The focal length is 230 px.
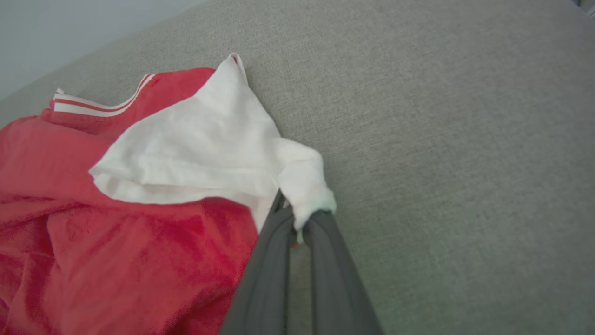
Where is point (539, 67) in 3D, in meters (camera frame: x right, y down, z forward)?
(0.166, -0.067, 0.143)

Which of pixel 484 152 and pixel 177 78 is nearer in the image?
pixel 484 152

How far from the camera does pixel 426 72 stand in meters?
0.158

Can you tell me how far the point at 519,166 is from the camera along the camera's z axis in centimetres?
12.4

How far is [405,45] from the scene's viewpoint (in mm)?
170

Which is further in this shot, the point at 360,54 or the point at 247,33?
the point at 247,33

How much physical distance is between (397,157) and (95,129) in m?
0.242

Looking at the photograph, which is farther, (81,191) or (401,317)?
(81,191)

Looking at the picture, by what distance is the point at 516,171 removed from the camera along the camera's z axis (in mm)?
123

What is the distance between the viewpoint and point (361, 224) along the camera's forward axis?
129 millimetres

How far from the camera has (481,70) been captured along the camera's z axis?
0.151 m

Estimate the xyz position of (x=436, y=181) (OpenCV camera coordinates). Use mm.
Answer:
(81, 9, 129)

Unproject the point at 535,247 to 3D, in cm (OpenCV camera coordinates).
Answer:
(12.4, 4.2, 10.9)

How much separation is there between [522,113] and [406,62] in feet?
0.261

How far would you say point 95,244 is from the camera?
12.9 cm

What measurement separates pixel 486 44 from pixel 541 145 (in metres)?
0.084

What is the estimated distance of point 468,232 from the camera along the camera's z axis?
0.386 ft

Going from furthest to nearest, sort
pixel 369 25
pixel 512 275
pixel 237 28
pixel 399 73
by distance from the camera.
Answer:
pixel 237 28 → pixel 369 25 → pixel 399 73 → pixel 512 275

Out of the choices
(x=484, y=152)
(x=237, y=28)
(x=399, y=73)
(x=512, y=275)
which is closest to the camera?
(x=512, y=275)

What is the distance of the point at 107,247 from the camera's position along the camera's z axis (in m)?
0.128

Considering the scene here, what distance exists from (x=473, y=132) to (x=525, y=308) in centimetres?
9.7

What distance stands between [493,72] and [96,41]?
2.076ft

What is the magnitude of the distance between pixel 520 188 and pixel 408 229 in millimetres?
67
